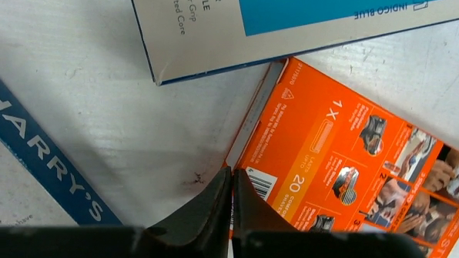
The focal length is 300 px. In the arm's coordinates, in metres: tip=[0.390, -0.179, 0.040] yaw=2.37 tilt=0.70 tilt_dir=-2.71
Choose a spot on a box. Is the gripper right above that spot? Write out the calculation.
Box: pixel (218, 11)
Going straight down, the gripper lands at: (224, 158)
Gap right in the image ≈ -0.008 m
Gap up in the image ≈ 0.073 m
Image right, in the arm's axes = (cos(yaw), sin(yaw)) = (cos(2.37), sin(2.37)) = (-0.717, 0.697)
Image up, in the arm's axes = (-sin(yaw), cos(yaw)) = (-0.697, -0.717)
Move = gap right × image right + gap up × image up = -0.008 × (-0.717, 0.697) + 0.073 × (-0.697, -0.717) = (-0.045, -0.058) m
Goal = tip + move = (0.390, -0.179) + (-0.045, -0.058) = (0.345, -0.237) m
Length of the move = √((-0.045)² + (-0.058)²) = 0.073 m
Lined up (within 0.02 m)? 0.073 ≥ 0.02, so no
